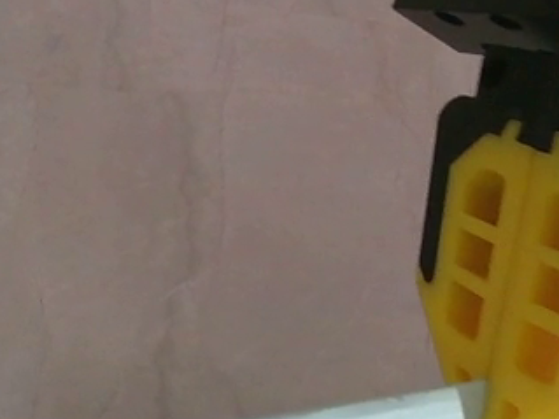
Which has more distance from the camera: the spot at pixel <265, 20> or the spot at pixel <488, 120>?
The spot at pixel <265, 20>
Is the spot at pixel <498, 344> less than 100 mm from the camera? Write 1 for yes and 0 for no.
0
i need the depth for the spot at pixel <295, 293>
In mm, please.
278 mm
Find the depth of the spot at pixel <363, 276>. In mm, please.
295 mm
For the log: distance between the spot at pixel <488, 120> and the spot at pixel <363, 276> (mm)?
173 mm
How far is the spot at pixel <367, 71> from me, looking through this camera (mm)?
370 mm
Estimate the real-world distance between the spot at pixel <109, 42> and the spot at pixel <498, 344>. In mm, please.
240 mm
